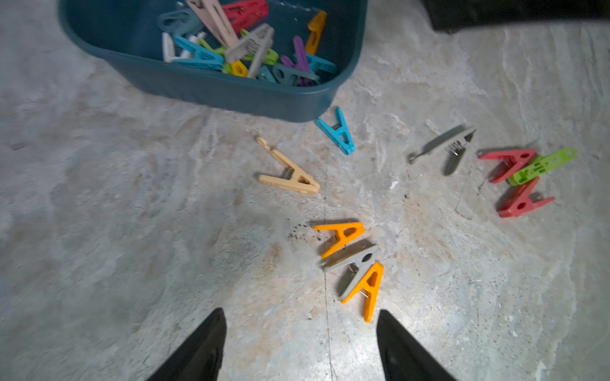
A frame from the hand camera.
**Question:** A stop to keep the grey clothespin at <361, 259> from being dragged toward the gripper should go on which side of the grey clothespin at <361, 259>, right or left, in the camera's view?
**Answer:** Left

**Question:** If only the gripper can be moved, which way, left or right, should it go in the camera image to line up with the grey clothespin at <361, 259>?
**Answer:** Right

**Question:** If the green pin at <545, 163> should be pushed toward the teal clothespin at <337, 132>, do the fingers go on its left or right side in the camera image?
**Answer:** Right

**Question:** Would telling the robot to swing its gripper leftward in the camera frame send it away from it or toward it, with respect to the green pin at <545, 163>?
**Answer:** Away from it

